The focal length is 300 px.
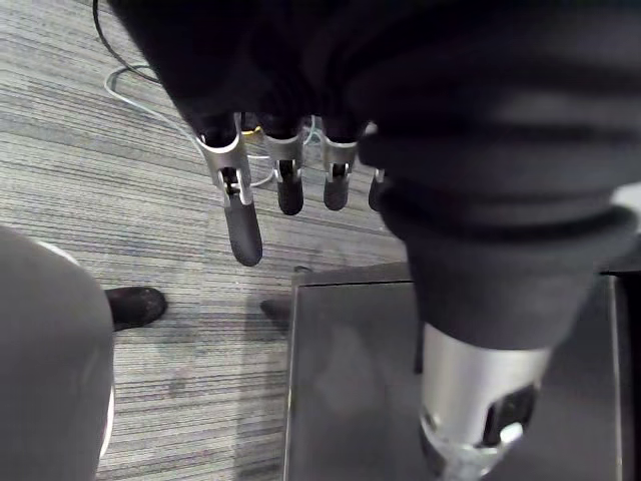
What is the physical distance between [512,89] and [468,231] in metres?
0.025

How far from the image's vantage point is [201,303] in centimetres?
57.5

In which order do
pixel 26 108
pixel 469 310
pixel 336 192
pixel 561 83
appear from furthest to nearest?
pixel 26 108, pixel 336 192, pixel 469 310, pixel 561 83

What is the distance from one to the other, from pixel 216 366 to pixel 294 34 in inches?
24.03

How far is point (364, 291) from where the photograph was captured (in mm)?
350

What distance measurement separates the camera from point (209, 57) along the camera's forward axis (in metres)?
0.071

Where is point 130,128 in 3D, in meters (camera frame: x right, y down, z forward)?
(-0.356, -0.219, 0.544)

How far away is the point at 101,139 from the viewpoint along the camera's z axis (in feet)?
1.719

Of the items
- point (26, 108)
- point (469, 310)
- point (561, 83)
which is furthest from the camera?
point (26, 108)

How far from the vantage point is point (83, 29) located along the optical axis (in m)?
0.527

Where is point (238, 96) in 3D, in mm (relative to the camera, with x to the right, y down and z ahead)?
(-25, -42, 83)

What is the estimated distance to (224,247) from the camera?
60.1cm

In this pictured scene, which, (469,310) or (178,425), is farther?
(178,425)

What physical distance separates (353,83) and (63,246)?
0.607 metres

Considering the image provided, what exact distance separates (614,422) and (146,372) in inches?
24.01

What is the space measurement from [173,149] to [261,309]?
13.80 inches

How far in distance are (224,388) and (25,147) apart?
51.9cm

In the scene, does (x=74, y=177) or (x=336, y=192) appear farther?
(x=74, y=177)

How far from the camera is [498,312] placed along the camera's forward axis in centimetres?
6.5

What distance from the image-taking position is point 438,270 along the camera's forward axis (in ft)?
0.220

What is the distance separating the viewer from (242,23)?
62 millimetres

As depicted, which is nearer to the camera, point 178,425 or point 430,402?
point 430,402

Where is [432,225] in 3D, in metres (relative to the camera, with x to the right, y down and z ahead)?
(0.022, -0.005, 0.065)
